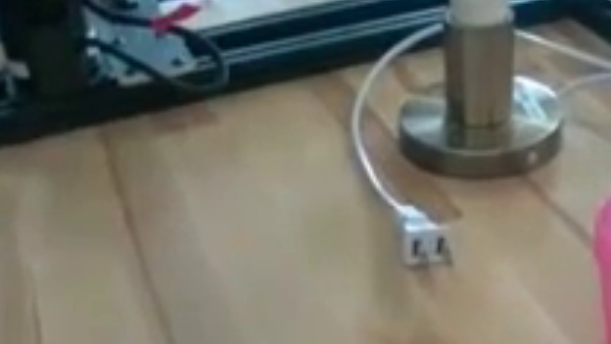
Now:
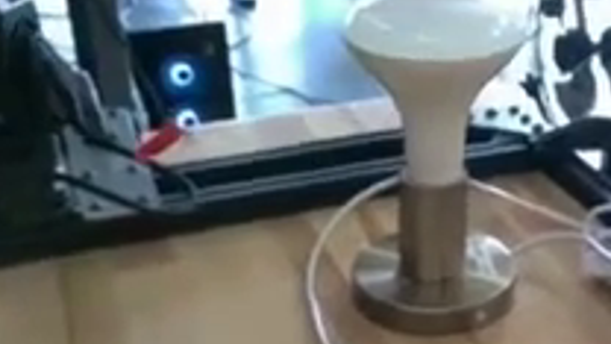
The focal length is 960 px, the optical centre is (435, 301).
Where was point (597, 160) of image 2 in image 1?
out of view
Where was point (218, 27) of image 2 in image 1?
out of view
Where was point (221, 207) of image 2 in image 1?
[254, 67]
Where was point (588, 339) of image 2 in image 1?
out of view
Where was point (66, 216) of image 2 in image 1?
[101, 82]
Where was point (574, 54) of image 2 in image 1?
out of view
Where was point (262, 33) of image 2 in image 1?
out of view
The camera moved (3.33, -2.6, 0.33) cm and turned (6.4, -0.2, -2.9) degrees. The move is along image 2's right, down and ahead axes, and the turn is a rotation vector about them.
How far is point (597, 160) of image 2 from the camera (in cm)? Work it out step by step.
Same point in image 1: out of view, so can't triangulate
Estimated depth ≈ 71.1 cm
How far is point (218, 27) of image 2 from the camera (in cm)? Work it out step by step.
Same point in image 1: out of view, so can't triangulate
Estimated depth ≈ 228.1 cm
